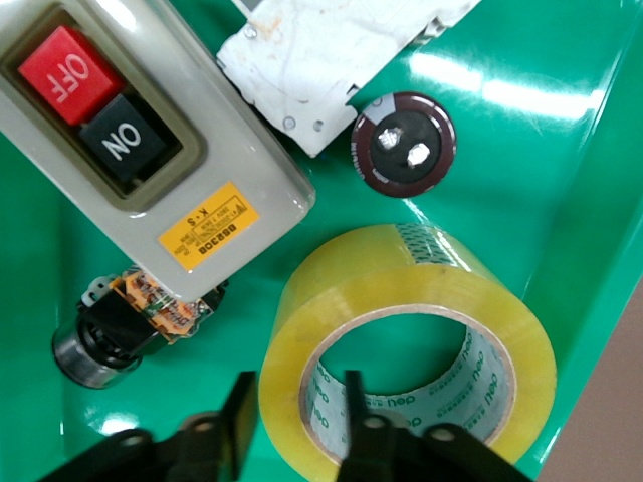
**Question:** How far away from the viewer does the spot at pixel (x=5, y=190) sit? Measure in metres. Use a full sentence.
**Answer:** The depth of the spot at pixel (x=5, y=190) is 0.143m.

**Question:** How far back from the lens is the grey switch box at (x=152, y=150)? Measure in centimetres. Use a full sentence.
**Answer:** In this image, the depth of the grey switch box at (x=152, y=150) is roughly 10.9cm.

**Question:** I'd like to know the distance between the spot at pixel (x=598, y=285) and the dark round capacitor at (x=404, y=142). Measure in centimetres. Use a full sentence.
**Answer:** The distance from the spot at pixel (x=598, y=285) to the dark round capacitor at (x=404, y=142) is 10.6cm.

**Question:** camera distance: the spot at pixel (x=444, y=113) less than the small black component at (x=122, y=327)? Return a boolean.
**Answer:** true

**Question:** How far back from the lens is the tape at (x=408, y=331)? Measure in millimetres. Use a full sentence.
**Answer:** Measured from the camera, the tape at (x=408, y=331) is 191mm away.

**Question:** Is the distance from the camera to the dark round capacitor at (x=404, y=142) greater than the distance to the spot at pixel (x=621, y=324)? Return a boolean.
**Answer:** false

